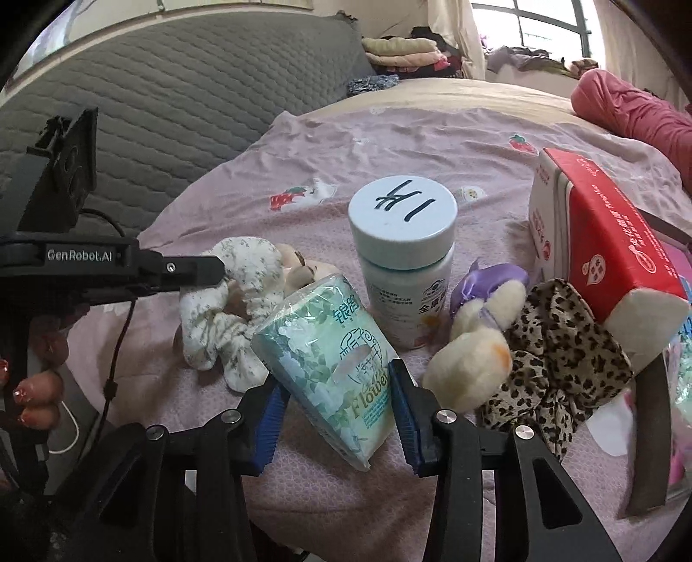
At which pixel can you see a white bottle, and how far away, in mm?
(405, 277), 113 mm

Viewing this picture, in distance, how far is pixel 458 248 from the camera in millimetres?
217

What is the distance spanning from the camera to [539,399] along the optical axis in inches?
4.02

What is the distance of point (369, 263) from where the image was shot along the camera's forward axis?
0.12m

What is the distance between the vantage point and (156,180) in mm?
440

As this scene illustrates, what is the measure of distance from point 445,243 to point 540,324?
78mm

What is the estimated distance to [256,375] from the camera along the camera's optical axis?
6.22 inches

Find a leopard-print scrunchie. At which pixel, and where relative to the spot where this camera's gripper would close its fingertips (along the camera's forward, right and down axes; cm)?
[562, 355], offset (-2.8, 11.4, -0.6)

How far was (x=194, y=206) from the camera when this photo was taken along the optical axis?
0.40 meters

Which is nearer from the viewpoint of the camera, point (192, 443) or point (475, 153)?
point (192, 443)

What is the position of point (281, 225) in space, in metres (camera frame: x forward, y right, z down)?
(0.276, -0.065, -0.076)

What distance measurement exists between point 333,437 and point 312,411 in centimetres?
1.7

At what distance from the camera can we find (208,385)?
17.3 centimetres

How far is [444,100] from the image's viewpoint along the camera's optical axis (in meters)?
0.64

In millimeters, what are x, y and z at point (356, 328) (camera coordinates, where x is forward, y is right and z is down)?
(116, 6, 14)

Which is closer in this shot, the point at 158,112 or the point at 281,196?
the point at 281,196

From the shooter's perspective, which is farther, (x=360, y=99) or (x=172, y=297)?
(x=360, y=99)

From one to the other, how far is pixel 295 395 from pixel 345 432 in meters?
0.03

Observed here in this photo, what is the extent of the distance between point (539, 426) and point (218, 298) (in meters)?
0.20
